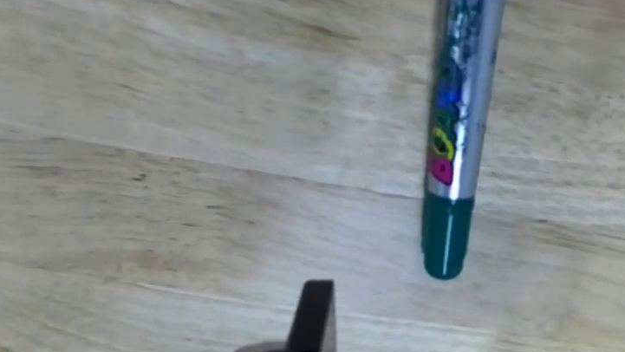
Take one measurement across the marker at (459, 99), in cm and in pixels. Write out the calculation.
Physical size ~ 1.9 cm
Edge pixels: (430, 95), (488, 103)
Size in the image = sqrt((488 - 430)**2 + (103 - 95)**2) = 59 px
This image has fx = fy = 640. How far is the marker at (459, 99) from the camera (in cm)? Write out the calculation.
Depth = focal length * physical size / size in the image = 640 * 1.9 / 59 = 20.6 cm
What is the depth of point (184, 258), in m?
0.240
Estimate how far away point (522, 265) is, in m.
0.252
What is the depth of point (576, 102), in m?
0.227
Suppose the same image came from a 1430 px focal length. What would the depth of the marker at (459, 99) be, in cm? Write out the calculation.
Depth = focal length * physical size / size in the image = 1430 * 1.9 / 59 = 46.1 cm
